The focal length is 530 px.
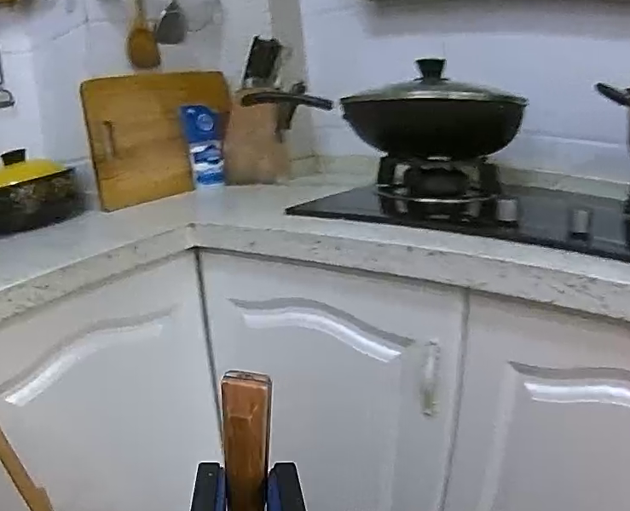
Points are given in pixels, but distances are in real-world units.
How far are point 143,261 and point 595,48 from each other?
0.952 m

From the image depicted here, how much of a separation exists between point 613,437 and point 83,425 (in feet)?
2.381

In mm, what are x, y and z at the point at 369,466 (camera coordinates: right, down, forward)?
(91, 321, 765)

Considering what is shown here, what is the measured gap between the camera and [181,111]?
1091 millimetres

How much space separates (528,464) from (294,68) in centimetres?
100.4

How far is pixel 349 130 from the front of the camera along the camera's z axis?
4.207ft

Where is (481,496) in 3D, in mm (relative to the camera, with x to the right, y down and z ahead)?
(245, 324, 659)

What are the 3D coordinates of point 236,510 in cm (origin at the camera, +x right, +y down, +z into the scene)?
(-1.6, 5.6, 10.6)

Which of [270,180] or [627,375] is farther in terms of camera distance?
[270,180]

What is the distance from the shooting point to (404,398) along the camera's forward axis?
697 millimetres

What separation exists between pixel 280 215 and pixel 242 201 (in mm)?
167

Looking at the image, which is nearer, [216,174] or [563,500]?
[563,500]

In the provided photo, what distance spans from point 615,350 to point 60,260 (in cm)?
69.8

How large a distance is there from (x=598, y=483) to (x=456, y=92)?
56.1 centimetres

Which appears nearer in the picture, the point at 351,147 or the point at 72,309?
the point at 72,309

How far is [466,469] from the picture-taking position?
0.664m

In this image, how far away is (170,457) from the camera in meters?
0.856

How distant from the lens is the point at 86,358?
691 millimetres

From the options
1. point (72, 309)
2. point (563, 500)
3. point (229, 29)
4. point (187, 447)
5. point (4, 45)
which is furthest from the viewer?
point (229, 29)

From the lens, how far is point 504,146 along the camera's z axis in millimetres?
824

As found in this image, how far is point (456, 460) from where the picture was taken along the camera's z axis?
2.196ft

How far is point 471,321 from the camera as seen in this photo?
615 mm

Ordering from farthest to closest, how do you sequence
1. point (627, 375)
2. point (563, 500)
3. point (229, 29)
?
1. point (229, 29)
2. point (563, 500)
3. point (627, 375)
